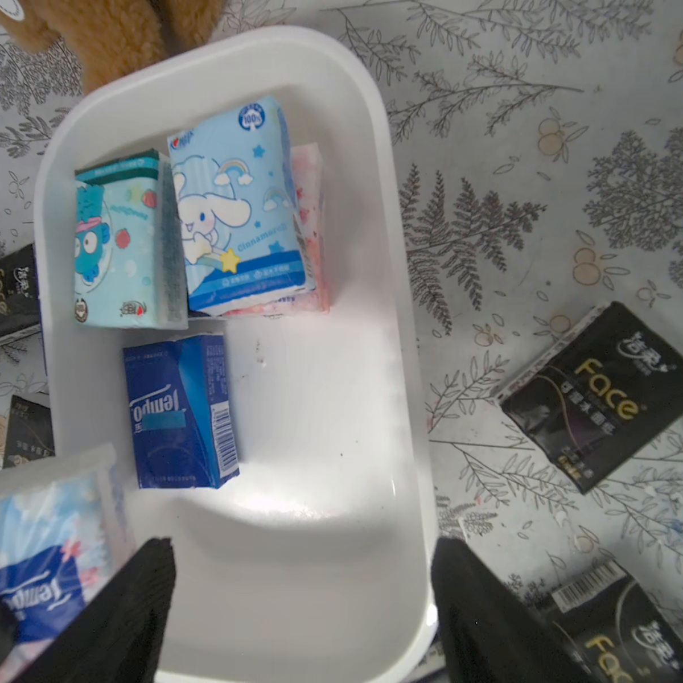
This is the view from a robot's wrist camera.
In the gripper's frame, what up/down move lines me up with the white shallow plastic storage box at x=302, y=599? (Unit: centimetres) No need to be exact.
down by 11 cm

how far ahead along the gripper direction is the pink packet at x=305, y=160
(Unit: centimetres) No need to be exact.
around 13 cm

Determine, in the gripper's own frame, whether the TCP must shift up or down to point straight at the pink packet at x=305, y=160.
up

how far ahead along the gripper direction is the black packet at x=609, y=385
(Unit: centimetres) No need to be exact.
around 7 cm

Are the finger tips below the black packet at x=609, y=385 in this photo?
yes

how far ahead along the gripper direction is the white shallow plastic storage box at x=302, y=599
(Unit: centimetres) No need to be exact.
around 6 cm

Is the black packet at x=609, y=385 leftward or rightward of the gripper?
right

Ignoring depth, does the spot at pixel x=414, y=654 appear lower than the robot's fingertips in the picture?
yes

